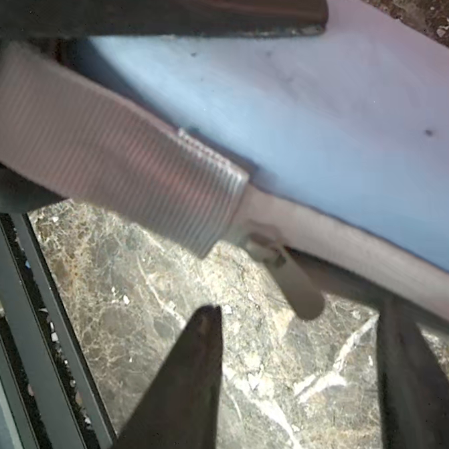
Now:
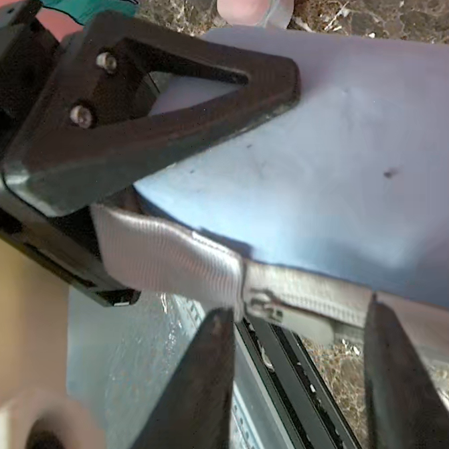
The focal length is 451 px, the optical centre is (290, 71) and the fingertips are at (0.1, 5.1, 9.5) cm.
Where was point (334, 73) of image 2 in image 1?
[352, 21]
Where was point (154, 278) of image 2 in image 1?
[82, 175]
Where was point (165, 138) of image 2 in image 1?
out of view
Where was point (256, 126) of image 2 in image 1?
[278, 36]
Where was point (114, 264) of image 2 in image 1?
[13, 139]
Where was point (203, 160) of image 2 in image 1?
[207, 47]
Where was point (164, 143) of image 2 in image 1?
[180, 2]
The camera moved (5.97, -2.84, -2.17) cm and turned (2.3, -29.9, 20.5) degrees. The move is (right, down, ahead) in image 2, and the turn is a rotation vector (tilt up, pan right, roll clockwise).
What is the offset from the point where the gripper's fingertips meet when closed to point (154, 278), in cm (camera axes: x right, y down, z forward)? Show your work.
Match in image 1: (82, 175)
Lens distortion: small
Corrected for the turn = (82, 175) rotated by (-2.3, 29.9, -20.5) degrees = (374, 208)
Shift in x = 374 - 154 = 220 px
Pixels from centre = 374 - 290 = 84 px
Depth = (focal length * move right - pixels from centre * move ahead) / shift = (451 * 5.97 - 84 * (-2.17)) / 220 = (2692.47 - (-182.28)) / 220 = 2874.75 / 220 = 13.1 cm
Right of the camera: about -3.9 cm
Down from the camera: about 5.6 cm
Offset = (right, down, depth) - fingertips = (-3.9, 5.6, 13.1) - (0.1, 5.1, 9.5) = (-4.0, 0.5, 3.6) cm
Is that point where the fingertips would close? no
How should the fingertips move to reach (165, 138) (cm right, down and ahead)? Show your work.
Match in image 1: out of view, so can't triangulate
Depth by eye: about 12.6 cm
Right of the camera: about -3.5 cm
Down from the camera: about 1.7 cm
Offset = (right, down, depth) - fingertips = (-3.5, 1.7, 12.6) - (0.1, 5.1, 9.5) = (-3.6, -3.4, 3.1) cm
Is that point where the fingertips would close? no
